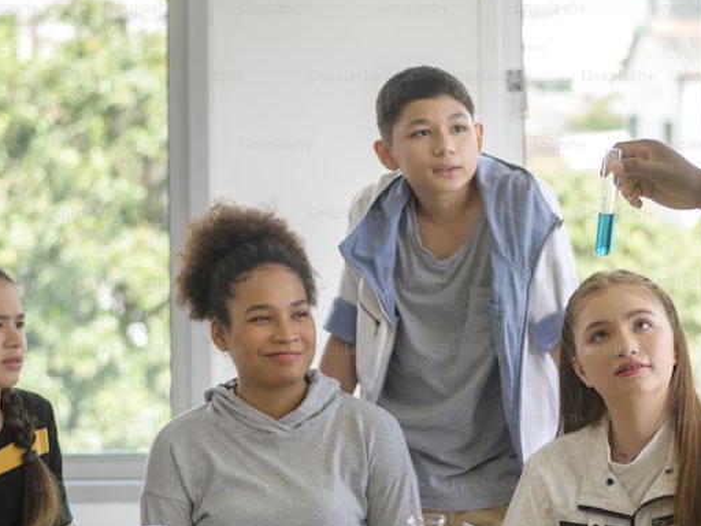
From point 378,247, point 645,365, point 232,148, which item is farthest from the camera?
point 232,148

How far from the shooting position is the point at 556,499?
227cm

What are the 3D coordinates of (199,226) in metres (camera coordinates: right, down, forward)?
(-0.31, -0.07, 2.75)

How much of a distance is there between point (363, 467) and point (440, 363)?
0.41 metres

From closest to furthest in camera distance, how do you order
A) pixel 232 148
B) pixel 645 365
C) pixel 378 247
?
pixel 645 365
pixel 378 247
pixel 232 148

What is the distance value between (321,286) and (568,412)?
1.29 m

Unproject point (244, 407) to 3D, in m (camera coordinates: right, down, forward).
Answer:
(-0.20, 0.27, 2.50)

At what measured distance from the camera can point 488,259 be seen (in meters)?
2.79

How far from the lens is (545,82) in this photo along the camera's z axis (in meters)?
3.67

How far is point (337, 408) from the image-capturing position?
8.28ft

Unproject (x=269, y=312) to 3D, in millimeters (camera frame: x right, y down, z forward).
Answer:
(-154, 96, 2542)

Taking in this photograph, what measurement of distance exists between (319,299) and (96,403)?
701 millimetres

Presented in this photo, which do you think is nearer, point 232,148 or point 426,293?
point 426,293

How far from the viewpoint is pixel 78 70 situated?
3792mm

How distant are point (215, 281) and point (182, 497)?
0.45 m

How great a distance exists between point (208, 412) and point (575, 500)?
726 mm

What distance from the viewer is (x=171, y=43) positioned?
3703 millimetres

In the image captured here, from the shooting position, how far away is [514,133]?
3.64 metres

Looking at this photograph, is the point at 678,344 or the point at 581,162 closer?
the point at 678,344

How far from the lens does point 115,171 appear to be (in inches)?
149

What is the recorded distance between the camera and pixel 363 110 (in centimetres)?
358

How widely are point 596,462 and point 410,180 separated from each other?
2.64ft

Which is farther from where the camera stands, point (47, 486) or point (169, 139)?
point (169, 139)
